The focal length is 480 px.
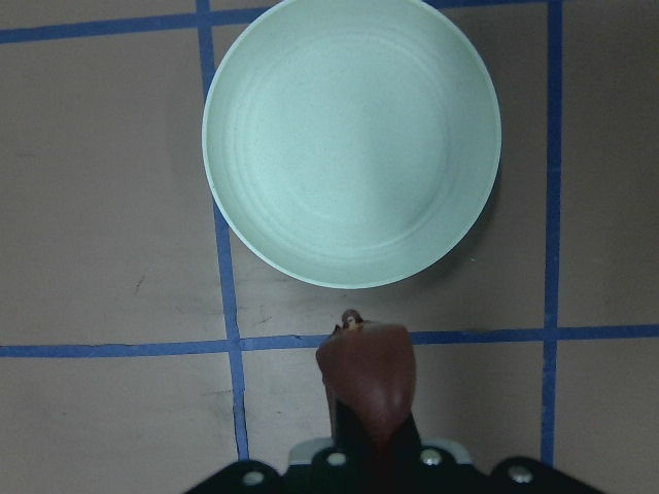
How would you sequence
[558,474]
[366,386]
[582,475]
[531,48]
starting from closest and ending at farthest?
[558,474]
[366,386]
[531,48]
[582,475]

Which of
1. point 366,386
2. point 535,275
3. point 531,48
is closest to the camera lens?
point 366,386

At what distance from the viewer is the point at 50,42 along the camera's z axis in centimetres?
34.1

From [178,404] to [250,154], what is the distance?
20.8 centimetres

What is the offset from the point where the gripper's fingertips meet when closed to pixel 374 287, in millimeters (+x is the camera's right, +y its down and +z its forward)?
(18, -27, 197)

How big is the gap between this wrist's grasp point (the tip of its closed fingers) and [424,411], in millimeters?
230

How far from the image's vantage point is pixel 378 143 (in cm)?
33.7

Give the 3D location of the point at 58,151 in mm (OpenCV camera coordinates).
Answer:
(-205, -70, 353)

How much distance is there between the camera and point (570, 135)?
1.088 ft

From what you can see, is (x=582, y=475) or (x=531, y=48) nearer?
(x=531, y=48)

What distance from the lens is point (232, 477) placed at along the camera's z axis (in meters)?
0.105

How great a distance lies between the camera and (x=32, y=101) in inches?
13.72

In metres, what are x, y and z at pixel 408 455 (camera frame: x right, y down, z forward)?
(0.018, 0.051, 0.117)

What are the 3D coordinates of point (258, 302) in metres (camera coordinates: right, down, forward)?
(-0.057, 0.043, 0.364)

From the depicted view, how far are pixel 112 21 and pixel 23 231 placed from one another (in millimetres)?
172

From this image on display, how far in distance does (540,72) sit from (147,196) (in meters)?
0.293

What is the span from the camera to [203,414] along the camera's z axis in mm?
382

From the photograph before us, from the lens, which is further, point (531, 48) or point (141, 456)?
point (141, 456)

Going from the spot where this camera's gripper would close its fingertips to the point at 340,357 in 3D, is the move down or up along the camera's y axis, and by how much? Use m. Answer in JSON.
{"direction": "up", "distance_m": 0.026}

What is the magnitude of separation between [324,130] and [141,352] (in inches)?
8.84

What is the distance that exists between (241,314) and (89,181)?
15.1cm

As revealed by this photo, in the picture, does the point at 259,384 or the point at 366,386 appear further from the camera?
the point at 259,384

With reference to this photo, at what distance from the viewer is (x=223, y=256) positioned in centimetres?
35.9

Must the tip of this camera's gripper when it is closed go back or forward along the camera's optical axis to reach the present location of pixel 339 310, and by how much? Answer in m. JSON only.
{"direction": "forward", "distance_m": 0.201}

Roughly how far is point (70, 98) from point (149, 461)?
0.959 ft

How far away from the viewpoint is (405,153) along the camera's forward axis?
0.337 meters

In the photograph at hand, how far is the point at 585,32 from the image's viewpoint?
1.050 feet
